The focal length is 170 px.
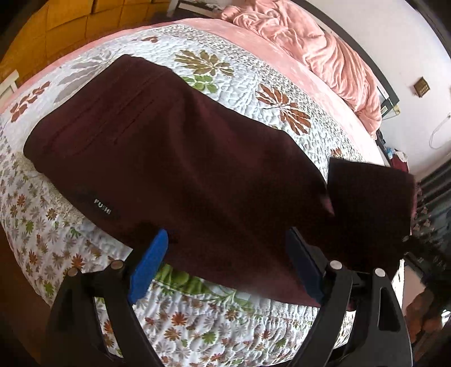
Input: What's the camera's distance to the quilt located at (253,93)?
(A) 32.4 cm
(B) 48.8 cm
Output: (A) 32.4 cm
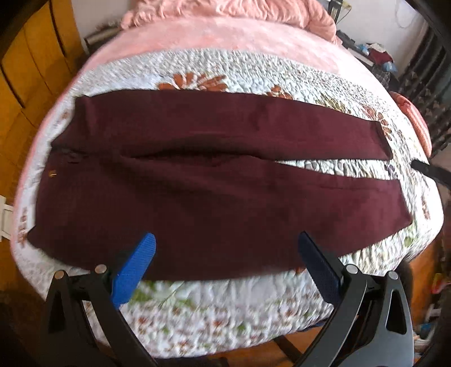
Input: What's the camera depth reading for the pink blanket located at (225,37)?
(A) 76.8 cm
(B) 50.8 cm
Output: (B) 50.8 cm
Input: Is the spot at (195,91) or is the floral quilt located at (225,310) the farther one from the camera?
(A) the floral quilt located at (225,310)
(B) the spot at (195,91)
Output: (B) the spot at (195,91)
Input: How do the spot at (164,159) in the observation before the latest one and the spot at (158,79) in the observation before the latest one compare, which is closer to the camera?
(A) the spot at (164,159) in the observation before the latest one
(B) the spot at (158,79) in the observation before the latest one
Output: (A) the spot at (164,159) in the observation before the latest one
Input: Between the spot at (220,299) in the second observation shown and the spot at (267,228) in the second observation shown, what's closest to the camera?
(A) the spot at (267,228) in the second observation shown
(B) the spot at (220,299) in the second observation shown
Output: (B) the spot at (220,299) in the second observation shown
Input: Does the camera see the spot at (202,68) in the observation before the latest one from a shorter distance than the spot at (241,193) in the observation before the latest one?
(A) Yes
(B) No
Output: (B) No
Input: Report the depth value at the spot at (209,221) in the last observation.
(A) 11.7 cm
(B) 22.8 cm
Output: (B) 22.8 cm
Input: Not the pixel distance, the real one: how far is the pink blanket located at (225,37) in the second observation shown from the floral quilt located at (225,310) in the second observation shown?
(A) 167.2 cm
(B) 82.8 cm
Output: (B) 82.8 cm
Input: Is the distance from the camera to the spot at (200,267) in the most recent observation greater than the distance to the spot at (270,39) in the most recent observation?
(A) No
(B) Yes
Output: (A) No
